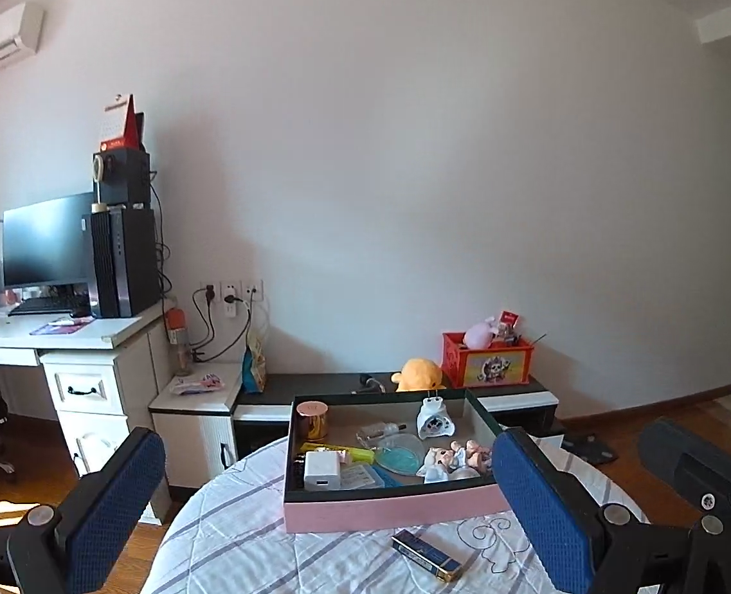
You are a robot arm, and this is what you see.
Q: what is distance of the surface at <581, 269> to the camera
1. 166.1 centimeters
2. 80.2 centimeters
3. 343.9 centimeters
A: 1. 166.1 centimeters
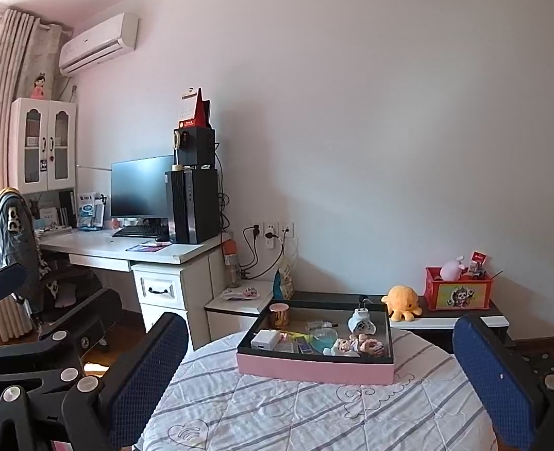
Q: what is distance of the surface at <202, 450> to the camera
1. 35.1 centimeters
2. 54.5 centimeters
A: 1. 35.1 centimeters
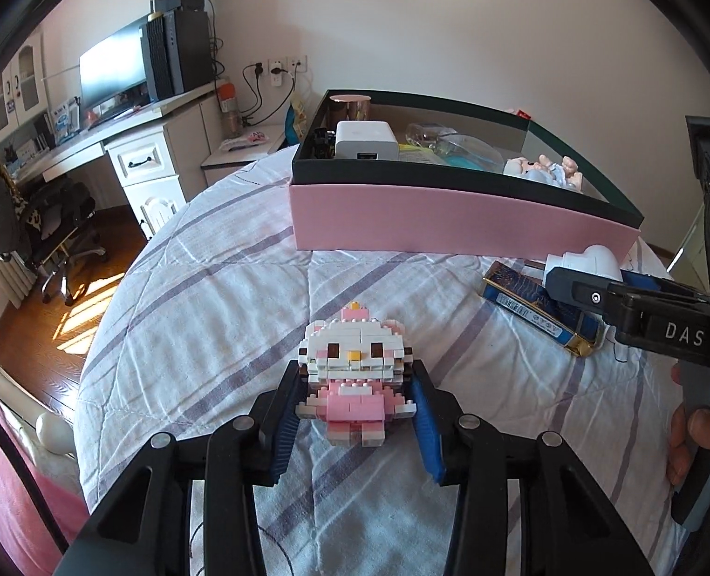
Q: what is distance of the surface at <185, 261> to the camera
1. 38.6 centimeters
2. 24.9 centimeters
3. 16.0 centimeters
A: 3. 16.0 centimeters
